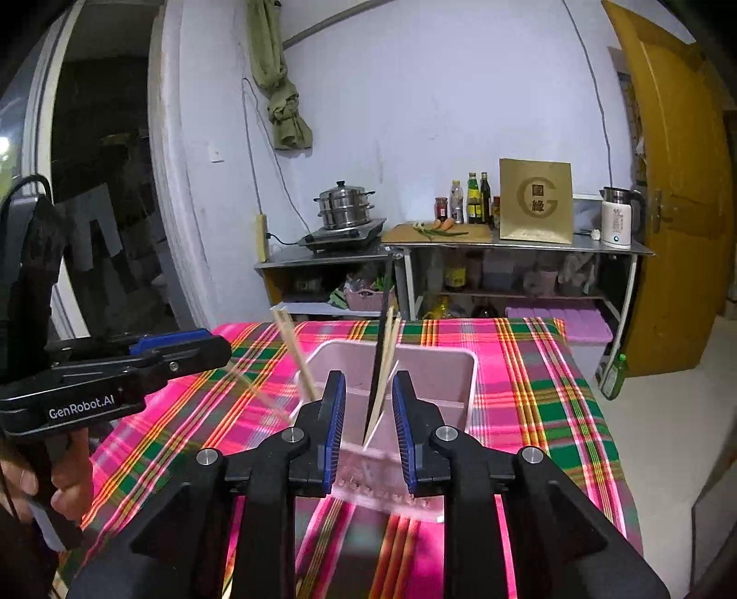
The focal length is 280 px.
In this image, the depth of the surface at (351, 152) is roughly 141cm.
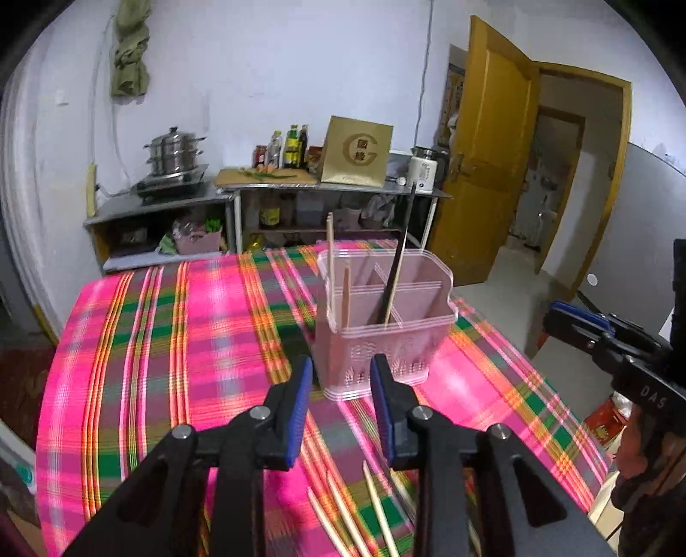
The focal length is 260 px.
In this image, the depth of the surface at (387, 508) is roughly 19cm.
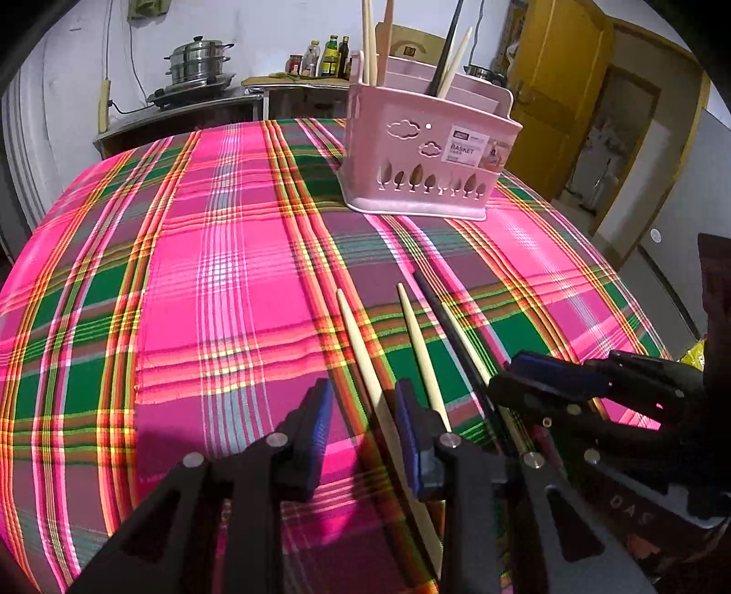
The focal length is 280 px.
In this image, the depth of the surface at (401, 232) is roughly 21cm.
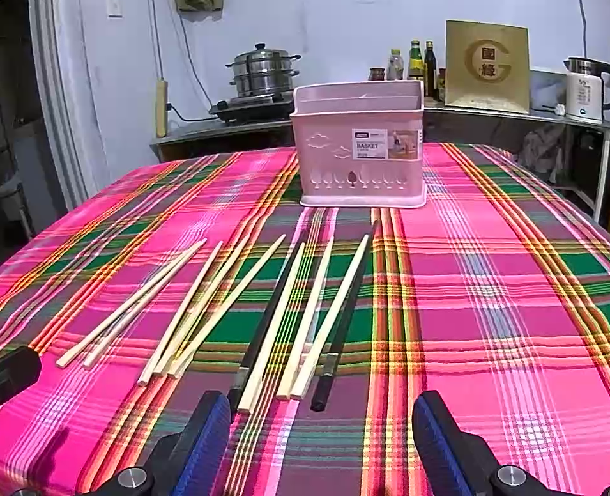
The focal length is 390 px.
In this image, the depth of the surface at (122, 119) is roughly 131cm.
